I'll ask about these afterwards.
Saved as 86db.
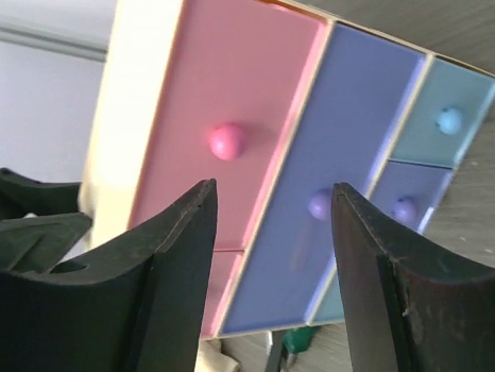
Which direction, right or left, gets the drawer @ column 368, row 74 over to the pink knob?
left

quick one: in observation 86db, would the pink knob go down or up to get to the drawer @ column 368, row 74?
up

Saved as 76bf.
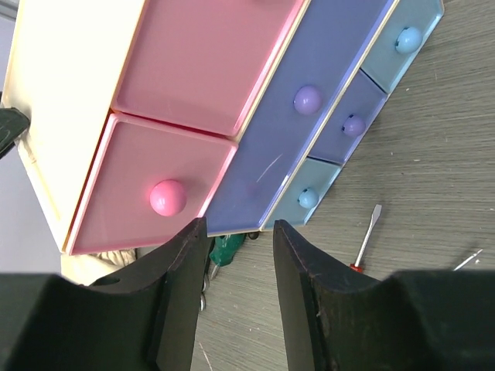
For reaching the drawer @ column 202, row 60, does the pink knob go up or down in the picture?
up

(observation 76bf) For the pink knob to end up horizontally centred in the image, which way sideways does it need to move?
right

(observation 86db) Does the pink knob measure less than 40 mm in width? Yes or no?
yes

